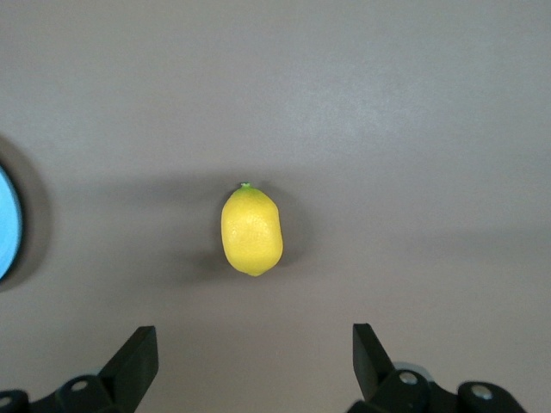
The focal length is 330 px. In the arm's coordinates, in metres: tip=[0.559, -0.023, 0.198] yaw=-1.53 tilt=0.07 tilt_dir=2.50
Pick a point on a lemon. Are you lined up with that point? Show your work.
Lemon: at (251, 230)
Spot straight below the gripper: (271, 244)
Offset right in the image ≈ -0.017 m
Offset up in the image ≈ 0.014 m
Image right, in the arm's axes = (cos(yaw), sin(yaw)) = (cos(-1.53), sin(-1.53)) = (0.041, -0.999)
Image up, in the arm's axes = (-sin(yaw), cos(yaw)) = (0.999, 0.041)
Move = offset right × image right + offset up × image up = -0.017 × (0.041, -0.999) + 0.014 × (0.999, 0.041) = (0.013, 0.018) m
Target = tip + move = (0.559, -0.023) + (0.013, 0.018) = (0.572, -0.005) m
Length of the move = √(0.013² + 0.018²) = 0.022 m
Lined up (within 0.02 m)? 0.022 ≥ 0.02, so no
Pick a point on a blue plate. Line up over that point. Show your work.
Blue plate: at (10, 206)
Spot straight below the gripper: (271, 244)
Offset right in the image ≈ -0.279 m
Offset up in the image ≈ 0.032 m
Image right, in the arm's axes = (cos(yaw), sin(yaw)) = (cos(-1.53), sin(-1.53)) = (0.041, -0.999)
Image up, in the arm's axes = (-sin(yaw), cos(yaw)) = (0.999, 0.041)
Move = offset right × image right + offset up × image up = -0.279 × (0.041, -0.999) + 0.032 × (0.999, 0.041) = (0.021, 0.280) m
Target = tip + move = (0.559, -0.023) + (0.021, 0.280) = (0.580, 0.257) m
Length of the move = √(0.021² + 0.280²) = 0.281 m
Lined up before the move (within 0.02 m)? 0.281 ≥ 0.02, so no
